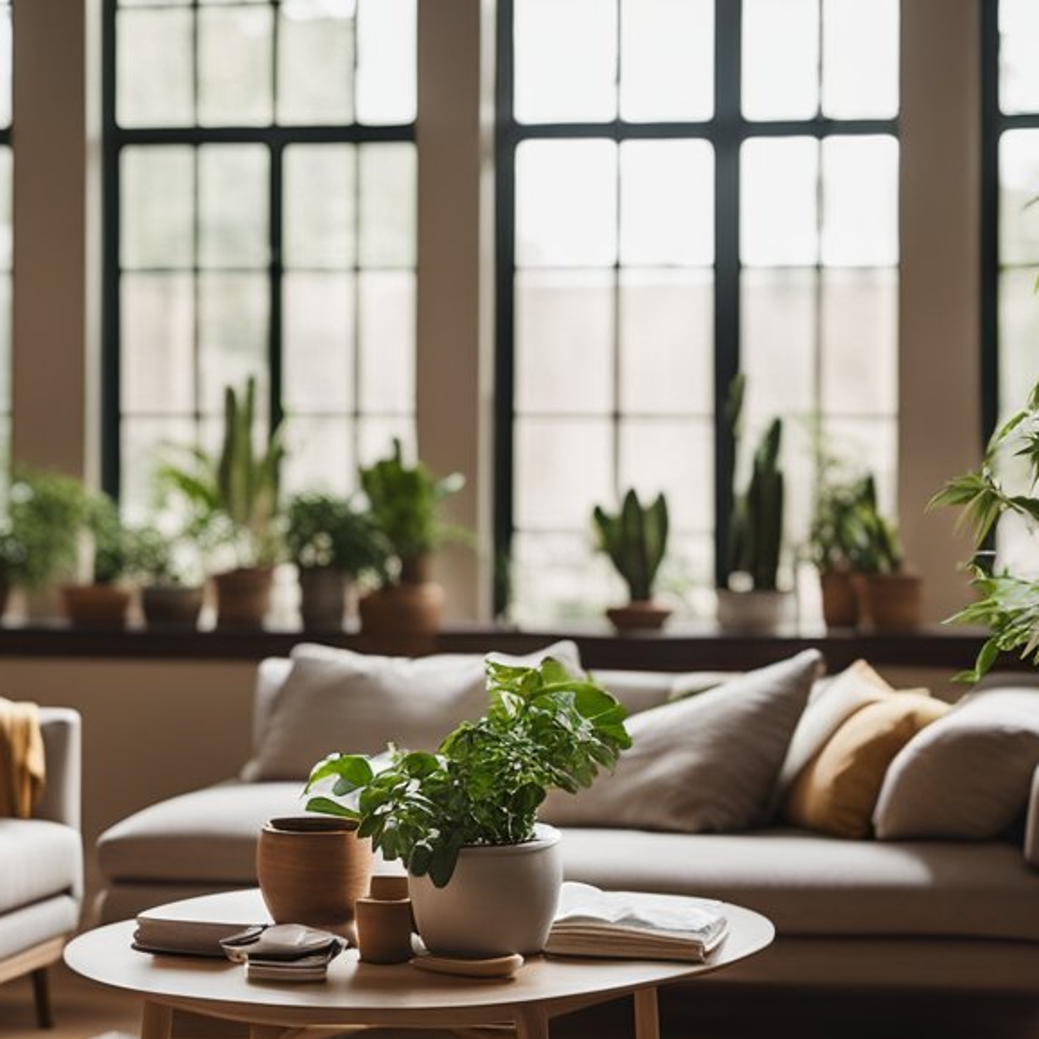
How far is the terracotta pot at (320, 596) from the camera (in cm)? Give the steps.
Opposite edges: (323, 566), (323, 635)
True size ≈ 19.5 cm
Size in pixels = 635 - 566 = 69 px
Focal length ≈ 2510 px
Depth = focal length · true size / size in pixels = 2510 · 19.5 / 69 = 709.3 cm
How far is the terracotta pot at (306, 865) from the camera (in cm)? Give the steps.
Opposite edges: (313, 813), (313, 927)
True size ≈ 18.0 cm
Size in pixels = 927 - 813 = 114 px
Depth = focal length · true size / size in pixels = 2510 · 18.0 / 114 = 396.3 cm
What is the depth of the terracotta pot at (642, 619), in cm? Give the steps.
Opposite edges: (605, 616), (671, 616)
True size ≈ 18.3 cm
Size in pixels = 671 - 605 = 66 px
Depth = focal length · true size / size in pixels = 2510 · 18.3 / 66 = 696.0 cm
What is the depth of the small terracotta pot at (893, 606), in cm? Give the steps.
Opposite edges: (859, 602), (923, 602)
True size ≈ 17.3 cm
Size in pixels = 923 - 859 = 64 px
Depth = focal length · true size / size in pixels = 2510 · 17.3 / 64 = 678.5 cm
